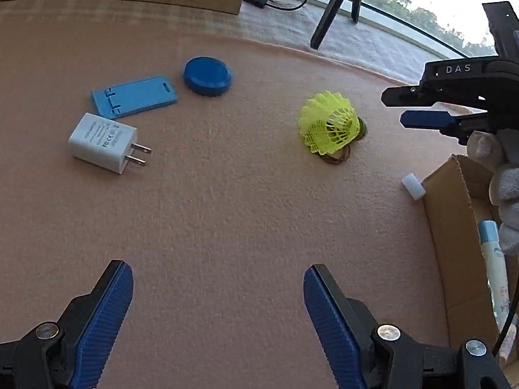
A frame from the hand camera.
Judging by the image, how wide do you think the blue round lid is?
49 millimetres
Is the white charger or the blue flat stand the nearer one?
the white charger
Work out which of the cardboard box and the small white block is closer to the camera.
the cardboard box
